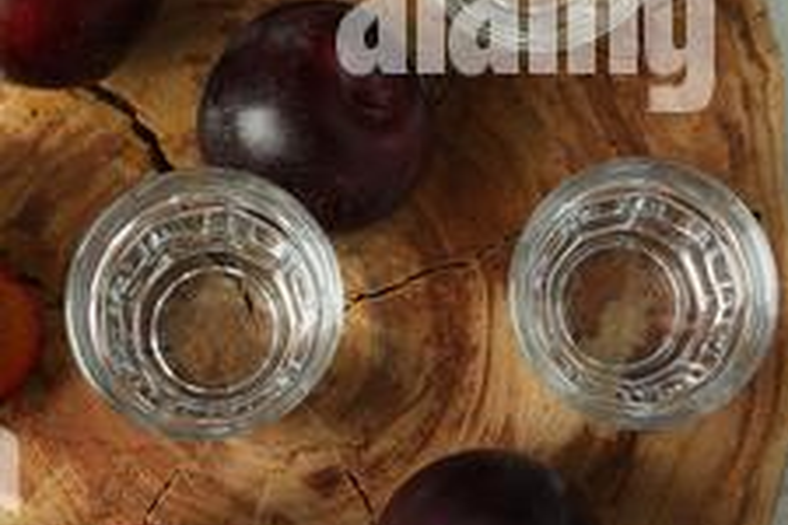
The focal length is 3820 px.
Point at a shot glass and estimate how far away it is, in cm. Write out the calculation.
Location: (204, 306)
Edge pixels: (68, 327), (341, 281)
Size in the image = sqrt((341 - 68)^2 + (327 - 281)^2) = 277 px
Actual size: about 5.3 cm
Distance from the camera = focal length * actual size / size in the image = 3820 * 5.3 / 277 = 73.1 cm
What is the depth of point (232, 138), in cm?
70.2
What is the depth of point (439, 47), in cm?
73.5
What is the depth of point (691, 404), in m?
0.719
